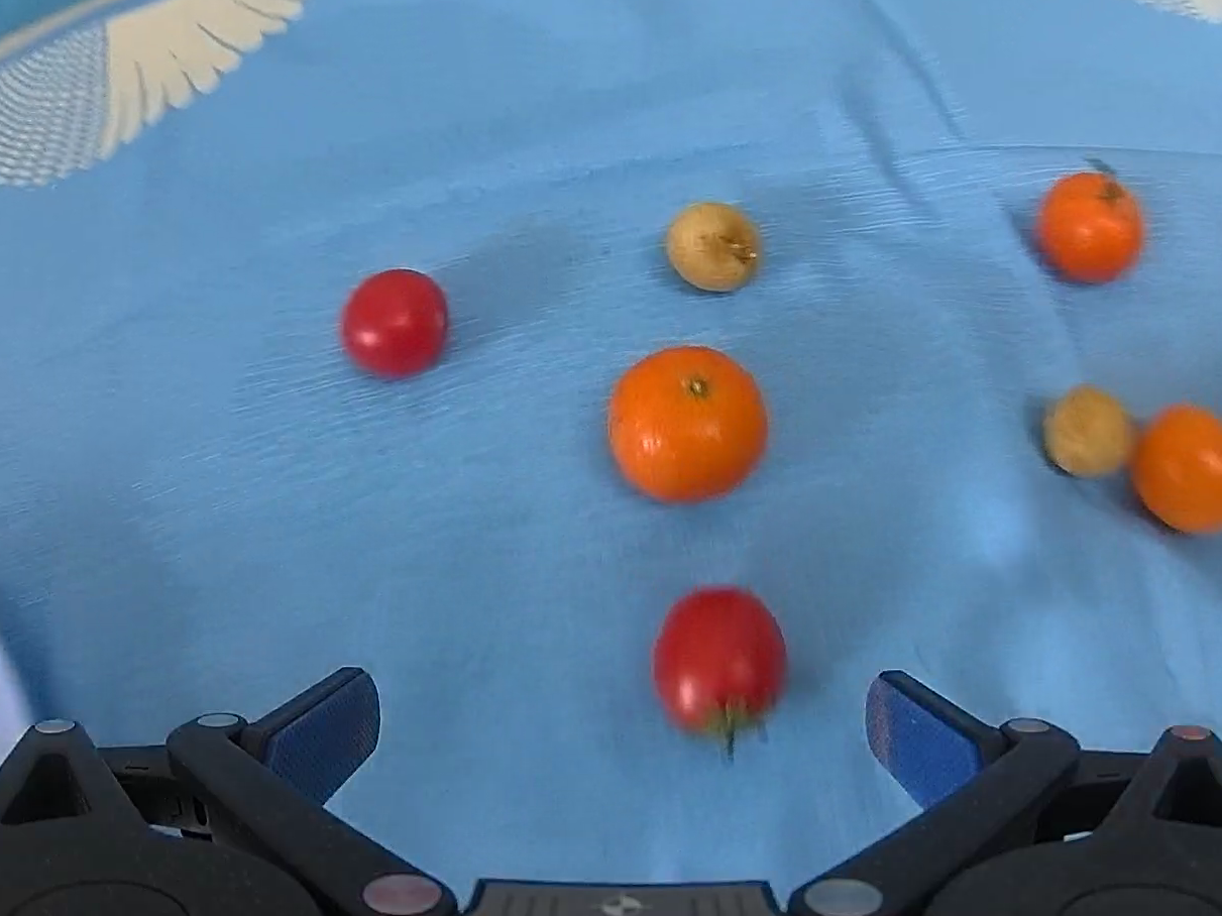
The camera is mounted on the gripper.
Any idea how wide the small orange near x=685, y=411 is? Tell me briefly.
The width across the small orange near x=685, y=411 works out to 3.7 centimeters.
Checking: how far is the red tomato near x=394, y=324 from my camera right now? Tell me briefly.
The red tomato near x=394, y=324 sits 19.0 centimeters from the camera.
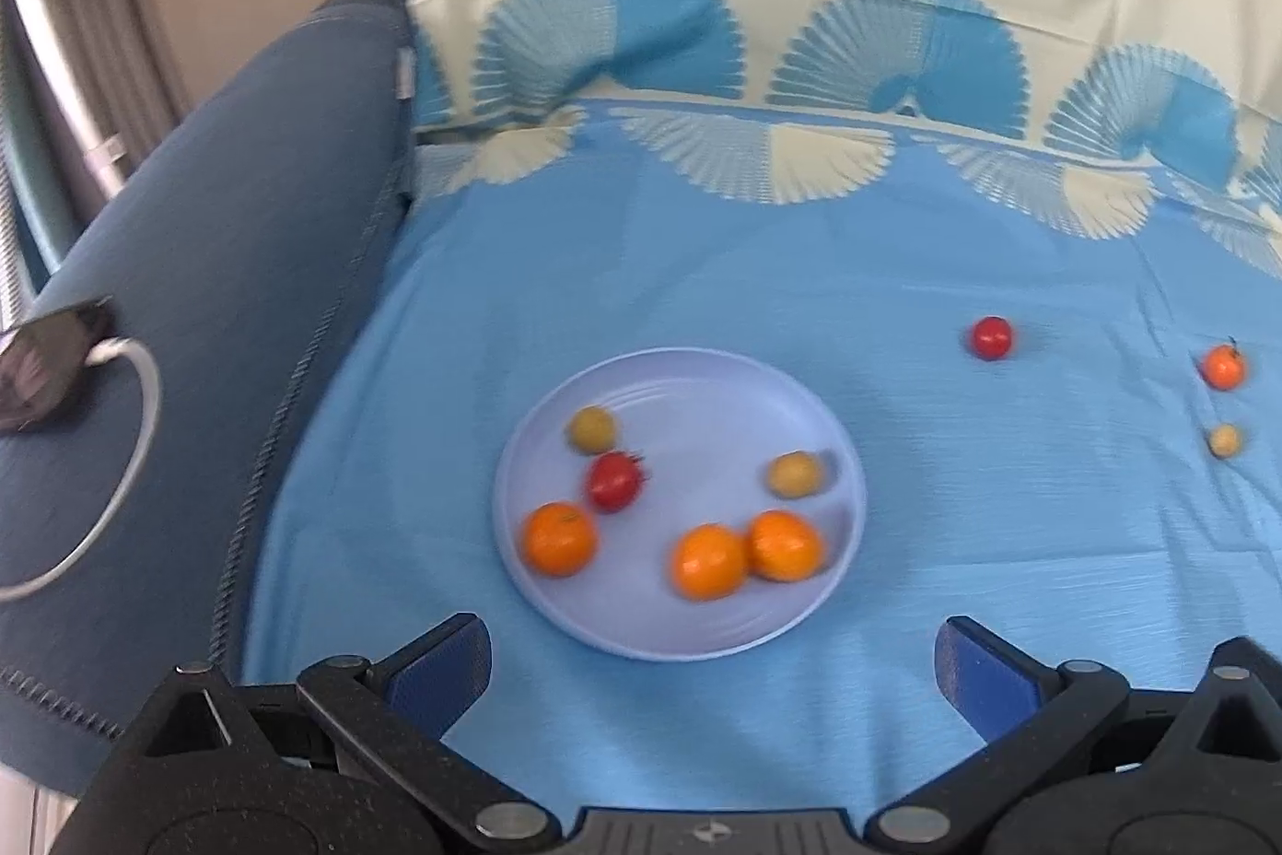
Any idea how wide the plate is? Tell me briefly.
The width across the plate works out to 19.8 centimeters.
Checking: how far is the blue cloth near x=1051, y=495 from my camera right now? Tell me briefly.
The blue cloth near x=1051, y=495 sits 39.1 centimeters from the camera.
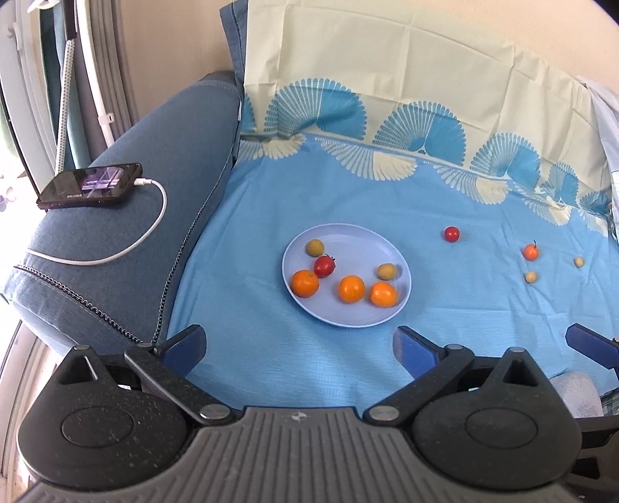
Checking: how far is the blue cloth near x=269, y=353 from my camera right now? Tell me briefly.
The blue cloth near x=269, y=353 sits 34.3 centimeters from the camera.
